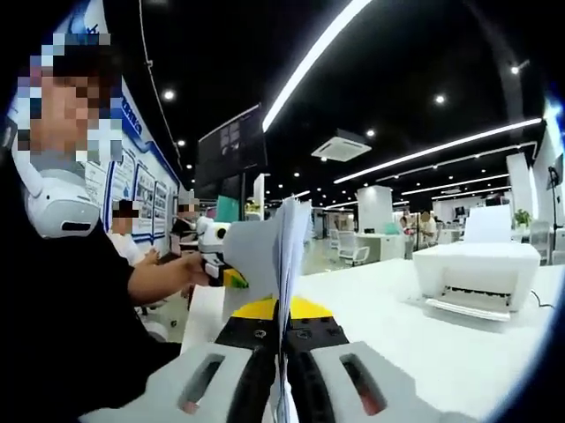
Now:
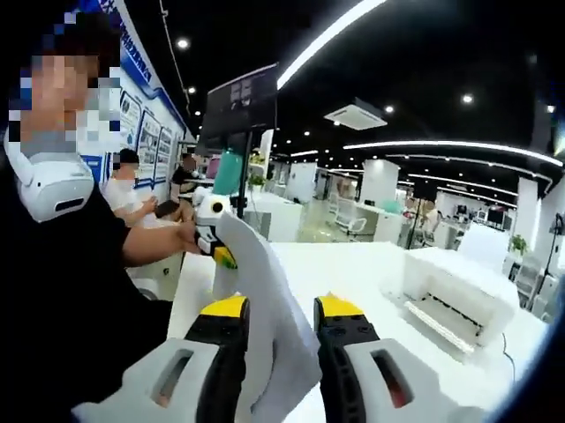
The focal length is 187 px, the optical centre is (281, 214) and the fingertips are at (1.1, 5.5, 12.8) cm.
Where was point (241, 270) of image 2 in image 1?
[252, 287]
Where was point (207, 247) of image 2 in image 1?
[215, 271]
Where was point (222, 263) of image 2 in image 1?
[232, 284]
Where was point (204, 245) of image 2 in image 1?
[212, 270]
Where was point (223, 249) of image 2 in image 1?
[232, 271]
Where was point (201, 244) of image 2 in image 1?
[209, 269]
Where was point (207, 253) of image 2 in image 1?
[216, 278]
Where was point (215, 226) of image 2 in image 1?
[221, 252]
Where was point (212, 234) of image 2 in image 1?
[219, 259]
